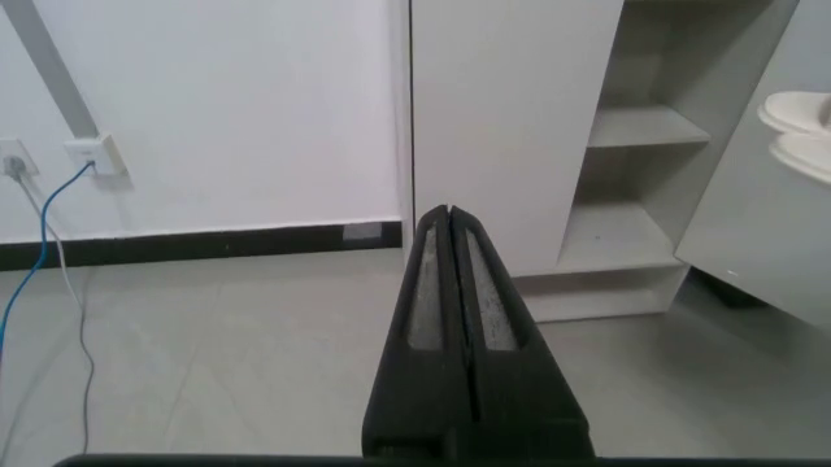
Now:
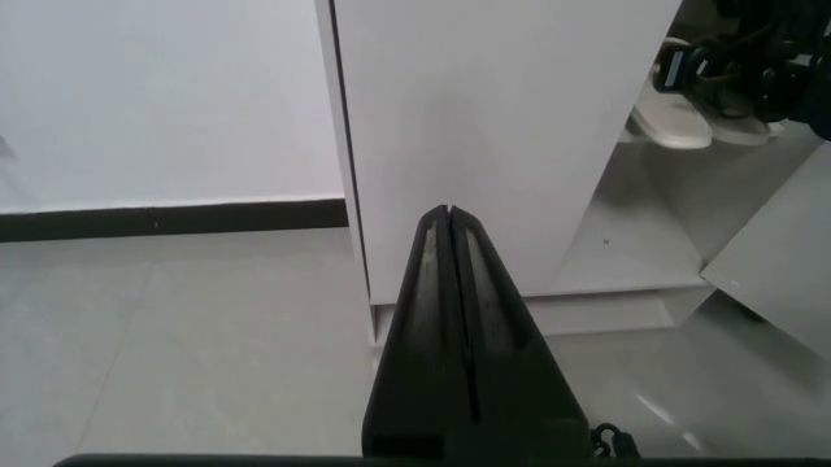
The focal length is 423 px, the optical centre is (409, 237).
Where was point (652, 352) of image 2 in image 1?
[646, 326]
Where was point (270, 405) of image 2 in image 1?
[336, 377]
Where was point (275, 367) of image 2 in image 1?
[337, 349]
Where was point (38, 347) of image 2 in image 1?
[137, 342]
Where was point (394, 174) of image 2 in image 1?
[444, 162]
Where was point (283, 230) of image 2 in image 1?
[333, 248]
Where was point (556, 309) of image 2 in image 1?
[563, 296]
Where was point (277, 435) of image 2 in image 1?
[343, 399]
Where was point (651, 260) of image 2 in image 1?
[632, 244]
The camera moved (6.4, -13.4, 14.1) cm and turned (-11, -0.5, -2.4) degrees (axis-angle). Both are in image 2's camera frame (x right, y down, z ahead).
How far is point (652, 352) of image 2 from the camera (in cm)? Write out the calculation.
Same point in image 1: (646, 326)
Lens distortion: small
With the camera's turn undone = (646, 326) rotated by (11, 0.5, 2.4) degrees = (643, 253)
Disparity in y = 253 − 352 = -99 px
Pixels from centre = 253 − 237 = 16 px
Depth = (focal length × move down − pixels from centre × move ahead) ÷ disparity = (423 × (-13.4) − 16 × 14.1) ÷ (-99) = (-5668.2 − 225.6) ÷ (-99) = -5893.8 ÷ (-99) = 59.5 cm
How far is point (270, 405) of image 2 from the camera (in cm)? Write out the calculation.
Same point in image 1: (336, 377)
Lens distortion: small
With the camera's turn undone = (336, 377) rotated by (11, 0.5, 2.4) degrees = (339, 288)
Disparity in y = 288 − 405 = -117 px
Pixels from centre = 288 − 237 = 51 px
Depth = (focal length × move down − pixels from centre × move ahead) ÷ disparity = (423 × (-13.4) − 51 × 14.1) ÷ (-117) = (-5668.2 − 719.1) ÷ (-117) = -6387.3 ÷ (-117) = 54.6 cm
